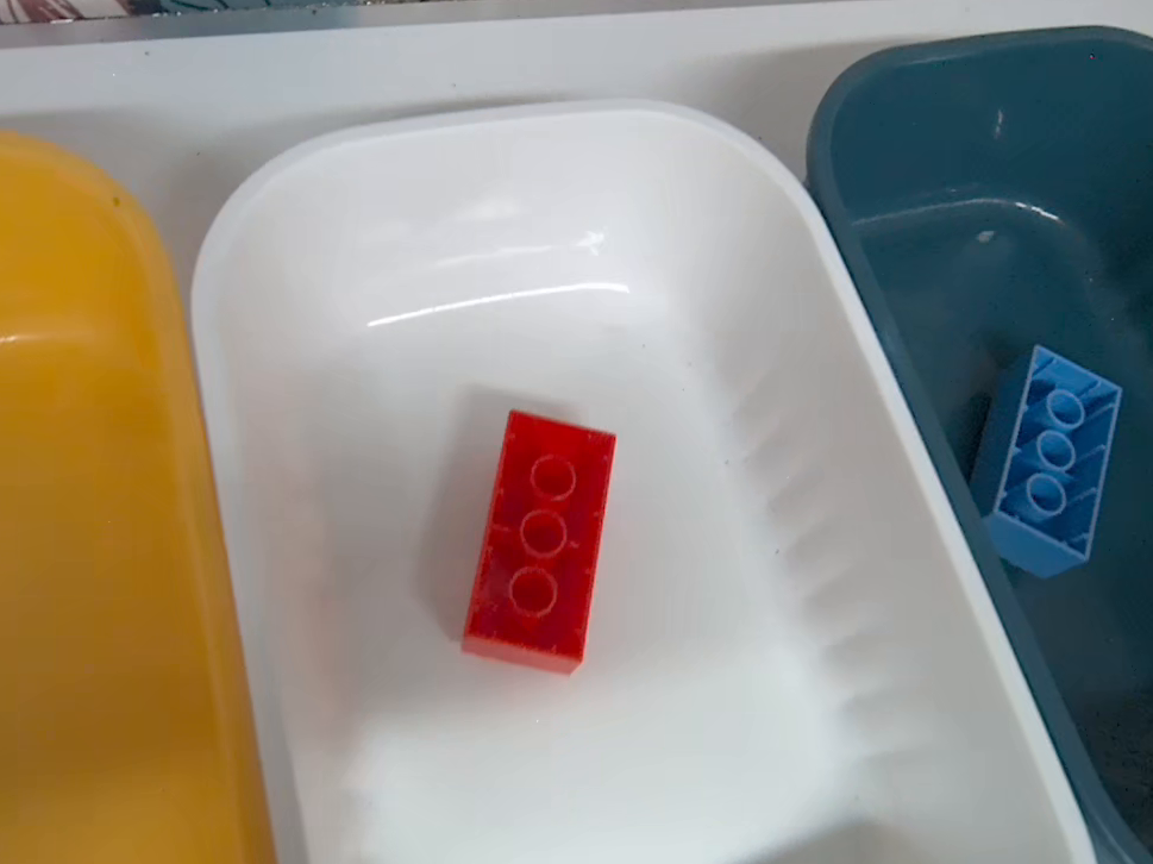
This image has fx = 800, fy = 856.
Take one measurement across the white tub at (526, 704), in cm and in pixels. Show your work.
True size ≈ 16.3 cm
Edges: (264, 747), (999, 627)
Apparent size = √((999 − 264)² + (747 − 627)²) = 745 px
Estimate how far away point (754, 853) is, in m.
0.22
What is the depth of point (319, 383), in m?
0.24
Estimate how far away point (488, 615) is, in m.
0.21
